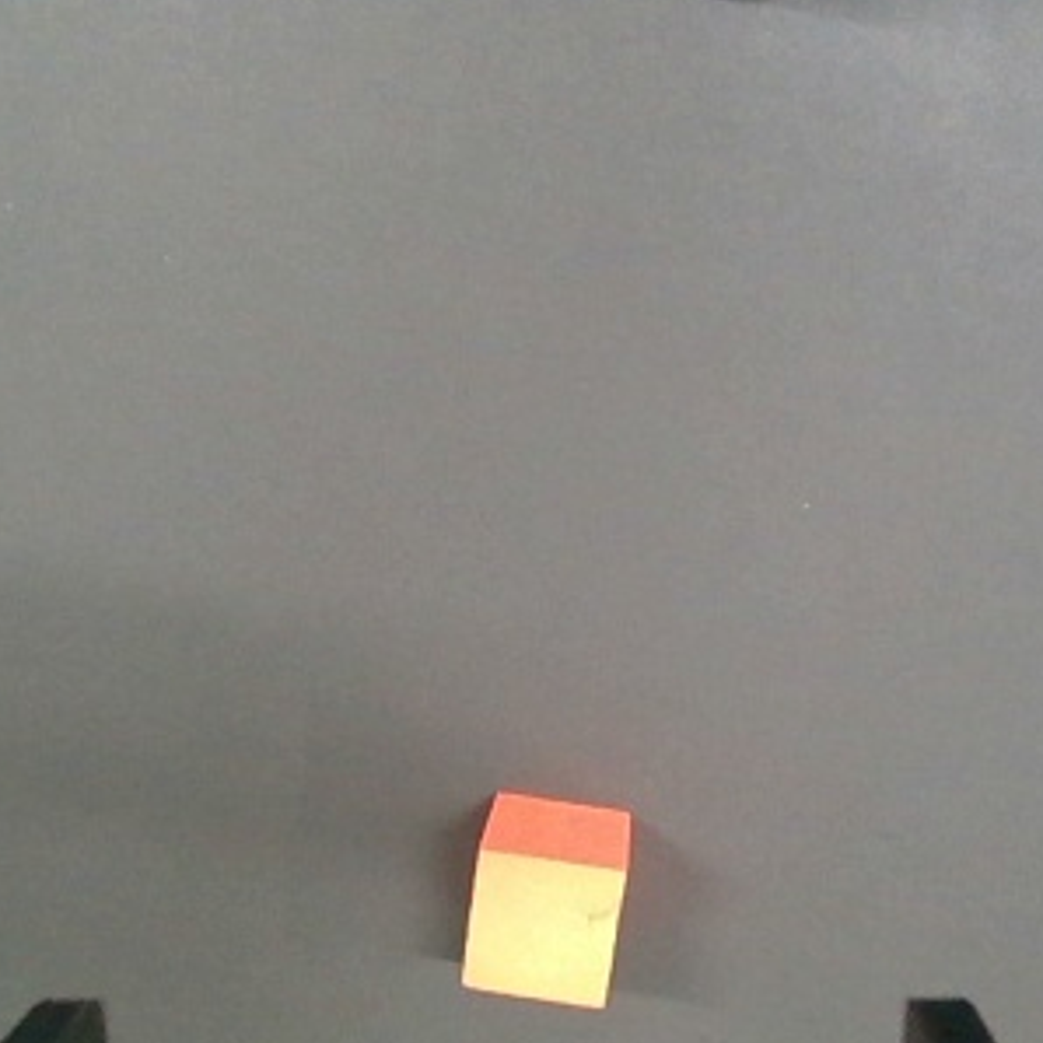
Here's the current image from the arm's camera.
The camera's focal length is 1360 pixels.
Question: How wide does the orange block measure, in centimeters?
Answer: 5.9 cm.

Question: Camera-to-orange block range, in centimeters?
Answer: 54.1 cm.

